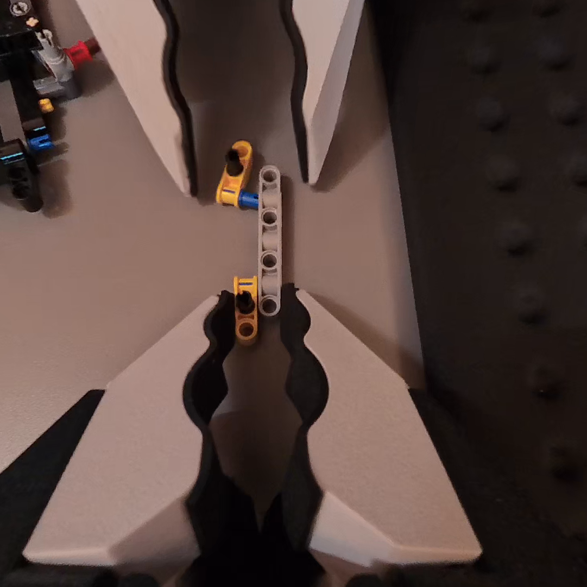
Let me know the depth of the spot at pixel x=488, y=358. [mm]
129
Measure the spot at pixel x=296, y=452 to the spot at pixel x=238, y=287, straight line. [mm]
77
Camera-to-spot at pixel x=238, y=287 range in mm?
148
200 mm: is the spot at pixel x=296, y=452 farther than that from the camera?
No.
